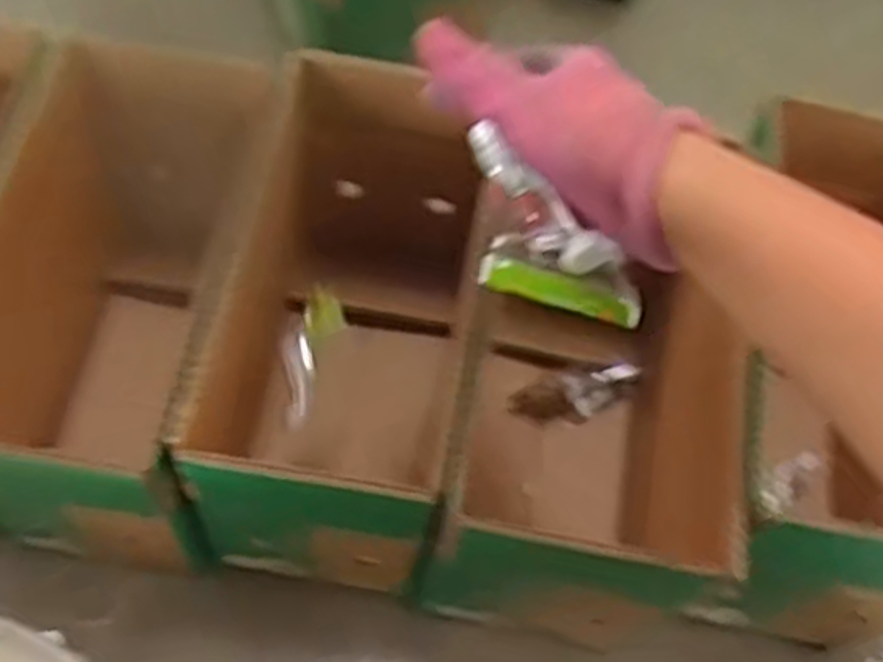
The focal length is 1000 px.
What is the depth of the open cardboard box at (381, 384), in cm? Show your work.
Endpoints: (378, 62), (282, 573)
Physical size ≈ 34.0 cm
Apparent size = √((378 - 282)² + (573 - 62)²) = 520 px
Depth = focal length · physical size / apparent size = 1000 · 34.0 / 520 = 65.4 cm
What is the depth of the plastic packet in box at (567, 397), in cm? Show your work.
Endpoints: (508, 398), (635, 385)
Physical size ≈ 9.6 cm
Apparent size = √((635 - 508)² + (398 - 385)²) = 128 px
Depth = focal length · physical size / apparent size = 1000 · 9.6 / 128 = 75.0 cm
